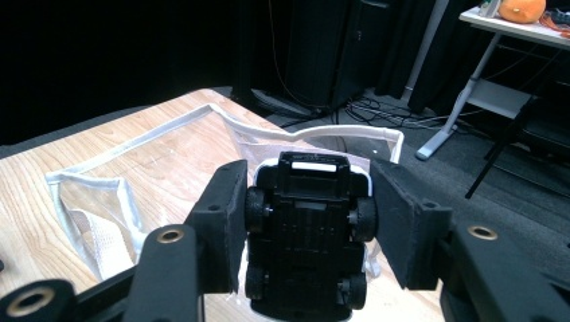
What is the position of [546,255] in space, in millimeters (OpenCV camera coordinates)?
(1064, 386, 1180)

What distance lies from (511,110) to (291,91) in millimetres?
1175

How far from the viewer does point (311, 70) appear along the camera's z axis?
63.72 inches

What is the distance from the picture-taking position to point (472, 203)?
1.37 metres

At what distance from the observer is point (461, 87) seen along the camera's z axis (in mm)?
1750

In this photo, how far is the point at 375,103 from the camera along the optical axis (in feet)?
6.61

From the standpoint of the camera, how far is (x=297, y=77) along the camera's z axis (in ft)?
5.53

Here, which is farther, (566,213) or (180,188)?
(566,213)

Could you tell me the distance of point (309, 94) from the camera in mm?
1718

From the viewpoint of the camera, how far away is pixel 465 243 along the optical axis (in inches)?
2.40

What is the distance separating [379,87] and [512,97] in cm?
80.8

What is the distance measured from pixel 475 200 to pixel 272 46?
51.15 inches

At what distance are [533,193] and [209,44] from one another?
1901 millimetres

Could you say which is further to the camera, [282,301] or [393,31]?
[393,31]

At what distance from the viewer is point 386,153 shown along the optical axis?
25.5 cm

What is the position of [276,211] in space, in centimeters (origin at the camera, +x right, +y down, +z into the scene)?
(-0.3, 1.6, 9.3)

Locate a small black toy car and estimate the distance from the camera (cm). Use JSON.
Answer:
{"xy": [308, 232], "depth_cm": 9.3}

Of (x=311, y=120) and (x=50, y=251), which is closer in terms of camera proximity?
(x=50, y=251)
